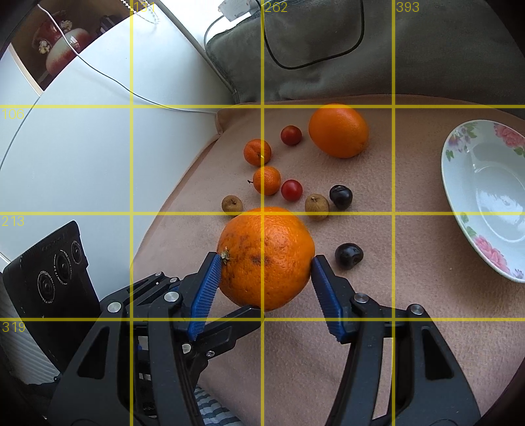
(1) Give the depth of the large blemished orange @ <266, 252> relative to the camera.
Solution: 107 millimeters.
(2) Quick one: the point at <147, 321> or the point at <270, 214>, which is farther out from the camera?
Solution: The point at <270, 214>.
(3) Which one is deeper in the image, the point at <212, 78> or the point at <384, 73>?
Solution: The point at <212, 78>.
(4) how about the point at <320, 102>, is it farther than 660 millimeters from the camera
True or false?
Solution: False.
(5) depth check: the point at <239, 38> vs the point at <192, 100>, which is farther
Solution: The point at <192, 100>.
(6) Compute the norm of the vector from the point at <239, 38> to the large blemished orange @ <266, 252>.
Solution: 376 millimeters.
